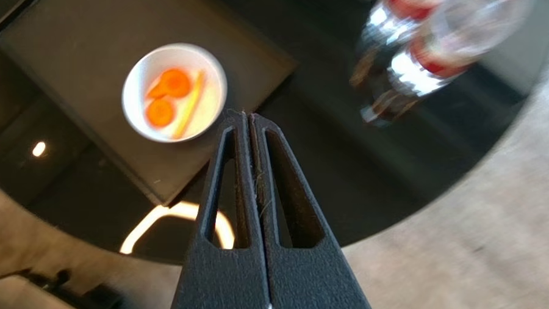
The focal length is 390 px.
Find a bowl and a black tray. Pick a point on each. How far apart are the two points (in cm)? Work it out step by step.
Bowl: pixel (184, 57), depth ≈ 51.1 cm
Black tray: pixel (116, 6), depth ≈ 56.3 cm
Gap in the image plane ≈ 13.3 cm
Depth gap = 56.3 - 51.1 = 5.2 cm
Distance = sqrt(gap in the image plane^2 + depth gap^2) = sqrt(13.3^2 + 5.2^2) = 14.3 cm
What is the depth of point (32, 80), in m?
0.55
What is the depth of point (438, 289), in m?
0.83
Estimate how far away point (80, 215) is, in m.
0.50
